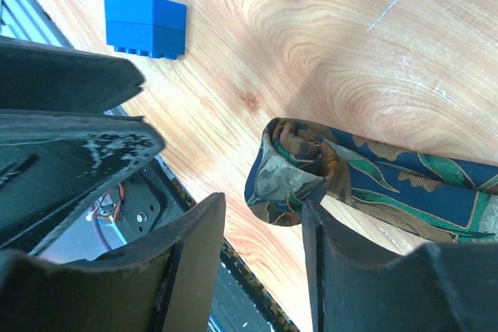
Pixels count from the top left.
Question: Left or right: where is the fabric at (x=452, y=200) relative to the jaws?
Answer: Right, that's it.

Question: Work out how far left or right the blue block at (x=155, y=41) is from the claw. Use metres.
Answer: Something like 0.084 m left.

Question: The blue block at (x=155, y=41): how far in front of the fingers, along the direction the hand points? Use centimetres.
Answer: Still 13.2 cm.

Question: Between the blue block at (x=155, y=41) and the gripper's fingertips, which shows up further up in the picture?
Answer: In the picture, the blue block at (x=155, y=41) appears further up.

